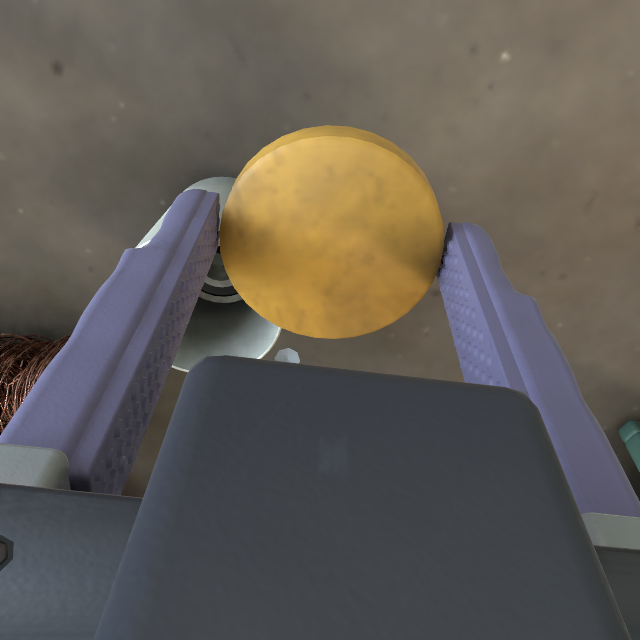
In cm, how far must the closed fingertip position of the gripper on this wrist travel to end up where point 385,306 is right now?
2.6

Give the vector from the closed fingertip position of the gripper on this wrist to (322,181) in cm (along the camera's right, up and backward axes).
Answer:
(-0.3, 1.0, 1.9)

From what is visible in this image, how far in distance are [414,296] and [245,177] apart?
0.187ft

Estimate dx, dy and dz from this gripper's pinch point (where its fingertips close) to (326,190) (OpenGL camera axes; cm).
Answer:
(-0.2, 0.8, 1.8)

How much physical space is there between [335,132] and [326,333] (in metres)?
0.058

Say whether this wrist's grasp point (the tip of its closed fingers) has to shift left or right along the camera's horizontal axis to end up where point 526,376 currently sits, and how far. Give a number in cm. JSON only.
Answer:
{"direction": "right", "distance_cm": 3.4}

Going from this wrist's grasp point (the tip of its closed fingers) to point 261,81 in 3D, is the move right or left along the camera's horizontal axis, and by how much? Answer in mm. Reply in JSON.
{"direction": "left", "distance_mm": 24}

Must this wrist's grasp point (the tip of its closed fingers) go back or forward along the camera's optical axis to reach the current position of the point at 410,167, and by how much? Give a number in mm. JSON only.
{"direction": "back", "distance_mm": 21}

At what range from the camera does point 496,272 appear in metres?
0.140

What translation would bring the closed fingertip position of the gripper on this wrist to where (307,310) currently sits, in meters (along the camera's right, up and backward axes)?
(-0.007, -0.022, -0.003)

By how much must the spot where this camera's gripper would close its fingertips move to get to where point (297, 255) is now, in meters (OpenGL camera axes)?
(-0.009, -0.007, 0.007)

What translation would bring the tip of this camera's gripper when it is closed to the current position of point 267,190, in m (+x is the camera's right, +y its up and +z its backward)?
(-0.017, 0.008, 0.018)

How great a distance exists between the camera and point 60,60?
0.675 feet

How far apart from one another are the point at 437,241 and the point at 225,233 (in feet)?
0.186

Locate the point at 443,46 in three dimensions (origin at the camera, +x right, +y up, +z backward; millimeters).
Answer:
(42, 93, -199)

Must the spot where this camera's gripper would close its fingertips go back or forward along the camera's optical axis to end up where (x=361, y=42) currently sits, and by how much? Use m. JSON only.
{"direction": "forward", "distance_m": 0.033}

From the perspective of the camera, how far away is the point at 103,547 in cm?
5.8

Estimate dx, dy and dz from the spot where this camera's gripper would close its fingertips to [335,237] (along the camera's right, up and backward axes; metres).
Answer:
(0.001, -0.003, 0.011)

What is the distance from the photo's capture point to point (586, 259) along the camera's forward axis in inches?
9.55

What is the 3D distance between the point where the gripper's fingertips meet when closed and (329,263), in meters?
0.011
